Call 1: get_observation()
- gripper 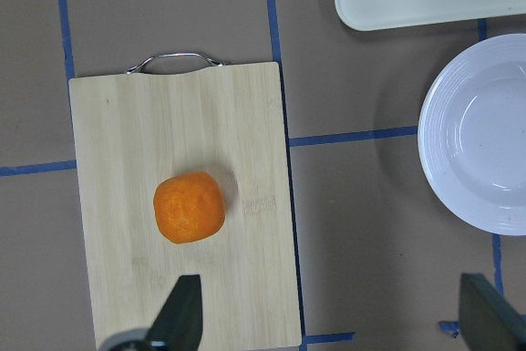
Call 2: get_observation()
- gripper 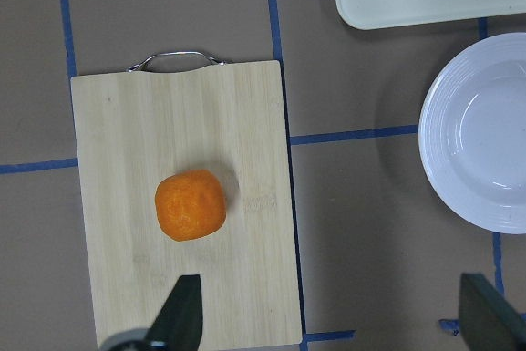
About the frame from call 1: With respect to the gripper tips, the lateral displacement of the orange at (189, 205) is 12.0 cm to the left.
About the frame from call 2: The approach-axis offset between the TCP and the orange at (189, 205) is 26.7 cm.
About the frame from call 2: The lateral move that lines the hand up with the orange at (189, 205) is 12.0 cm to the left.
